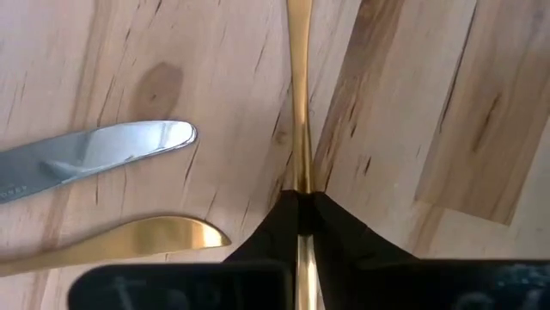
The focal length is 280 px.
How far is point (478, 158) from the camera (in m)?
0.09
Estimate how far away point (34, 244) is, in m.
0.09
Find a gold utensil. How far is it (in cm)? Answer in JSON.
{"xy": [146, 237], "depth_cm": 9.2}
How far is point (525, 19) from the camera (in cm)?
8.7
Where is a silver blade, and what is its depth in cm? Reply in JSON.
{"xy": [52, 162], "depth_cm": 8.7}
